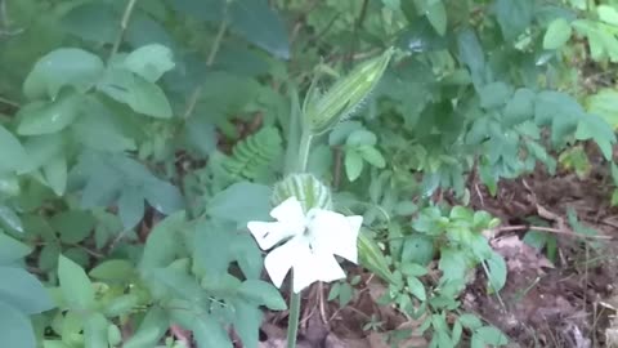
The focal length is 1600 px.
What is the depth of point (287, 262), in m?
0.409
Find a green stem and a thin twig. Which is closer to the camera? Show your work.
Green stem: at (304, 150), depth ≈ 43.9 cm
Thin twig: at (547, 230), depth ≈ 73.6 cm
Compare the depths: 43.9 < 73.6
Answer: green stem
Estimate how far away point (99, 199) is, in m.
0.514
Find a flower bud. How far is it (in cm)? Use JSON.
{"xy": [344, 94], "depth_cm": 43.2}
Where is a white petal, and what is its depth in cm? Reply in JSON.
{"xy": [335, 233], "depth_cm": 40.6}
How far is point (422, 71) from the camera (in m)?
0.575
